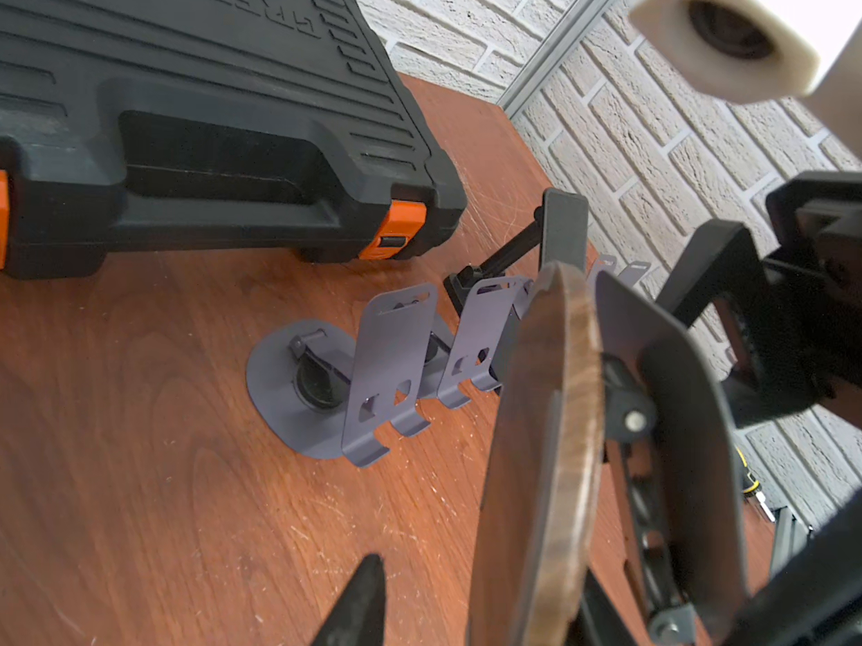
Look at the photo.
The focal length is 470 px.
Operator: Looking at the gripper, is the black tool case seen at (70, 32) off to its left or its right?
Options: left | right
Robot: left
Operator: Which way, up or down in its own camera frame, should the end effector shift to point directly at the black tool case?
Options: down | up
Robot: up
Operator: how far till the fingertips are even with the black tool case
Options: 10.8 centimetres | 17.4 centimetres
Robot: 17.4 centimetres
